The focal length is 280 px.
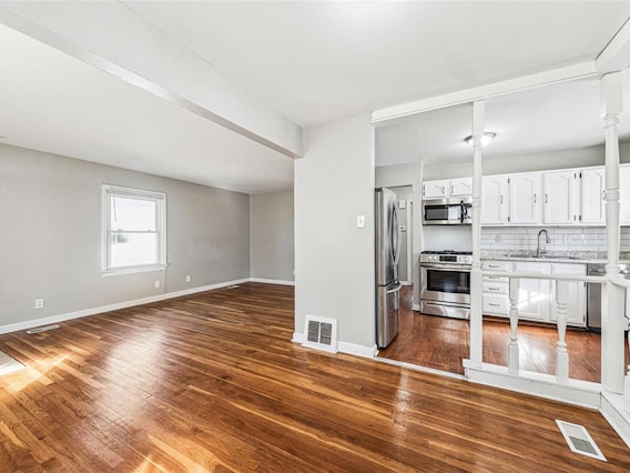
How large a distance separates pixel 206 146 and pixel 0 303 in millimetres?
3451

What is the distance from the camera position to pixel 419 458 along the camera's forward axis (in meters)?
1.55

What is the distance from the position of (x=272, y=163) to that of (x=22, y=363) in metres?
3.90

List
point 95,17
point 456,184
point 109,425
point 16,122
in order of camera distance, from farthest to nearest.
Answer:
point 456,184
point 16,122
point 109,425
point 95,17

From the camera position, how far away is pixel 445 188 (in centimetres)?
463

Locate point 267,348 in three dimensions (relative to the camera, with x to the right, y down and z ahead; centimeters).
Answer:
(-53, 127, 315)

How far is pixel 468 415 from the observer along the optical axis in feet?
6.23

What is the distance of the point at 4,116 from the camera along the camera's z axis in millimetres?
2887

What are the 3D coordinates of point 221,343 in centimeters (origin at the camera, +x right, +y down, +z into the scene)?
(-112, 128, 331)

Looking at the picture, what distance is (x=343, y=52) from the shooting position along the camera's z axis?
1941mm

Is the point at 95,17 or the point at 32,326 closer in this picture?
the point at 95,17

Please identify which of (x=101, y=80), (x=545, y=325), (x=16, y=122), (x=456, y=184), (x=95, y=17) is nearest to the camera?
(x=95, y=17)

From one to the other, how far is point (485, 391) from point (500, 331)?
1740 millimetres

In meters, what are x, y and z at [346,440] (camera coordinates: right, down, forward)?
(0.20, 1.25, 1.70)

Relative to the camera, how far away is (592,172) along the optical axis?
375 cm

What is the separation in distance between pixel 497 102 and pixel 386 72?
3.53ft

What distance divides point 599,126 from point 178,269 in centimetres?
716

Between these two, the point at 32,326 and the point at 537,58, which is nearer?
the point at 537,58

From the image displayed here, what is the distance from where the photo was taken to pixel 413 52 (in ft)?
6.35

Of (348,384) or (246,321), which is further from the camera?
(246,321)

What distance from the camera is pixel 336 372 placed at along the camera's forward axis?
255 cm

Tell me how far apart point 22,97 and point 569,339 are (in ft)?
20.5

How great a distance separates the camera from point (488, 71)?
216 cm
